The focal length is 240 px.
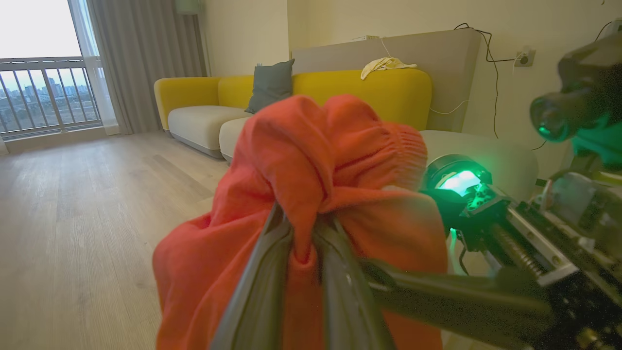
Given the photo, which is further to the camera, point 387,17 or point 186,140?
point 186,140

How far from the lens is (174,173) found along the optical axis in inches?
66.19

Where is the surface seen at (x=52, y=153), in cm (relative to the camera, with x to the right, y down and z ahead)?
(-253.6, -13.7, 224.1)

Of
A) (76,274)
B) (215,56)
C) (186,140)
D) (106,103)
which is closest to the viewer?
(76,274)

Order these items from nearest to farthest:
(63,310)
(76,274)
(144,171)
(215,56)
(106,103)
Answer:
(63,310), (76,274), (144,171), (106,103), (215,56)

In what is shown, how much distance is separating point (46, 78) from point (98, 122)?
0.627m

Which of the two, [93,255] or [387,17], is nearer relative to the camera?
[93,255]

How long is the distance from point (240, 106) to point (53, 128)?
7.008 ft

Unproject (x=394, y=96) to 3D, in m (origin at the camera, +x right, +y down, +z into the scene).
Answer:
(0.490, -0.413, 1.365)

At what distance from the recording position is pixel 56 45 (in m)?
2.367

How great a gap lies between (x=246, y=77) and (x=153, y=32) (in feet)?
5.455

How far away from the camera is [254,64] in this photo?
8.880ft

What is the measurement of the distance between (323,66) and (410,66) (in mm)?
753

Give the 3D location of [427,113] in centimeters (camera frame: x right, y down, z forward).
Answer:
(73.7, -33.6, 147.6)

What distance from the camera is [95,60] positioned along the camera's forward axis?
2.602 metres

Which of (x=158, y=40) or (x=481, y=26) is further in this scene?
(x=158, y=40)

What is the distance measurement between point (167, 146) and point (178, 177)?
0.956 meters

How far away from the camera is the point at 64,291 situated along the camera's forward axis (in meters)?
0.740

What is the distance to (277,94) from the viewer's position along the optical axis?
73.54 inches

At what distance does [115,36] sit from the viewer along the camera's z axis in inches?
104.46

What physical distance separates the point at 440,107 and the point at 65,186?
97.74 inches

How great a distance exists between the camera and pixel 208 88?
8.926 ft

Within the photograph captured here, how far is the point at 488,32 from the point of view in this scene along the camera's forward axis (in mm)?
1336
